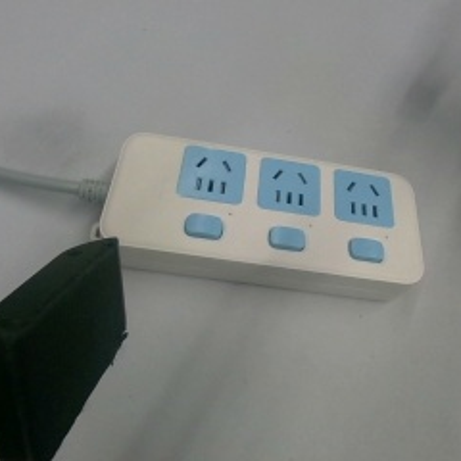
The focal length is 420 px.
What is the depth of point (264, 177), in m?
0.229
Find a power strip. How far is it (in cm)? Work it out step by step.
Position in the image: (223, 214)
Opposite edges: (108, 196), (418, 240)
Apparent size = √((418 − 108)² + (240 − 196)²) = 313 px
Actual size ≈ 16.4 cm
Distance = focal length × actual size / apparent size = 420 × 16.4 / 313 = 22.0 cm
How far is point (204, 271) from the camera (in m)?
0.217
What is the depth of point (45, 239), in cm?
22.3
